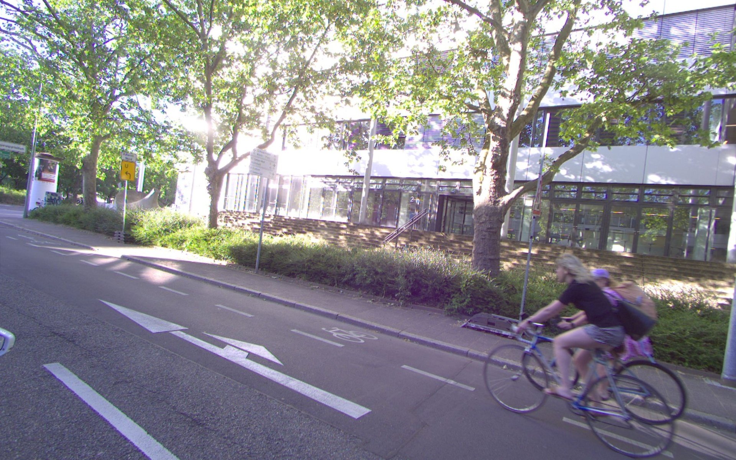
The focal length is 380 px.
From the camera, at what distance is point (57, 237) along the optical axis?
14.9 meters

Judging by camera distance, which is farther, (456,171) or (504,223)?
(456,171)

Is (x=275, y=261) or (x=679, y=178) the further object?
(x=679, y=178)

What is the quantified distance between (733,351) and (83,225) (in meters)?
22.9

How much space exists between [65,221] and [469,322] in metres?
20.8

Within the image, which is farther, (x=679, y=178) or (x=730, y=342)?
(x=679, y=178)

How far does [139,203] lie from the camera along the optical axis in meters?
18.0

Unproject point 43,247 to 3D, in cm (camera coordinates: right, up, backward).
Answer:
(-1040, -21, -1204)

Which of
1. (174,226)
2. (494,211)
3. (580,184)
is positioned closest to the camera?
(494,211)

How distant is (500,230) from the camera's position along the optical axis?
28.5 feet

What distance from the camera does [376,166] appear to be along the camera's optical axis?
2471cm

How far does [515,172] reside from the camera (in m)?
16.5

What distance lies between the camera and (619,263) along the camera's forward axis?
13544mm

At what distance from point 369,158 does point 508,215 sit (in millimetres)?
12695

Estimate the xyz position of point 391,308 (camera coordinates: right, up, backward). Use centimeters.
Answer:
(49, -150, -858)

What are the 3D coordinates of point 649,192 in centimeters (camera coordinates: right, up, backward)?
(1556, 256, -2099)

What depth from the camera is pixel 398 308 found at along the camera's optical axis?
8.59 meters

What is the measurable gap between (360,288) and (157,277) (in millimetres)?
5039

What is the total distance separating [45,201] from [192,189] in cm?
861

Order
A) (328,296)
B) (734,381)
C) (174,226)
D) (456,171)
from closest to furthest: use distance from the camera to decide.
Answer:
1. (734,381)
2. (328,296)
3. (174,226)
4. (456,171)

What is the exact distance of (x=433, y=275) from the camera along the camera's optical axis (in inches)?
342

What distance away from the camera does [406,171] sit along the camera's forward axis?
23500 mm

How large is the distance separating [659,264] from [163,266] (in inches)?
639
